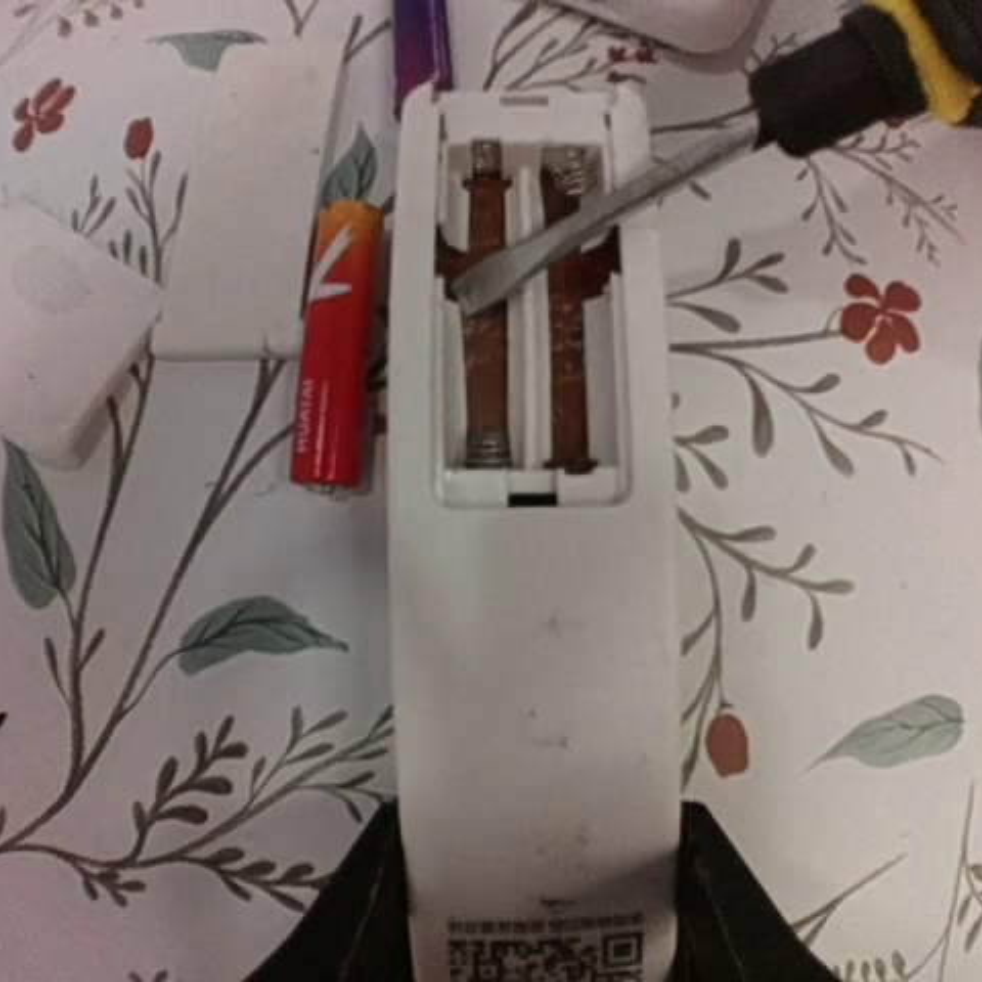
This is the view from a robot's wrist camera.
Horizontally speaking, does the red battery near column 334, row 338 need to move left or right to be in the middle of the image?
right
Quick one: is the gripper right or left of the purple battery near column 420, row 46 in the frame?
right
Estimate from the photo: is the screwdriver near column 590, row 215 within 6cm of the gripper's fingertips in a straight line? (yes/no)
No
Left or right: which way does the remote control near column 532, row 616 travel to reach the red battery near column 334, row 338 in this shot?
left
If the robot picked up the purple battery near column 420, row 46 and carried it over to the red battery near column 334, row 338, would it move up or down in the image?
down
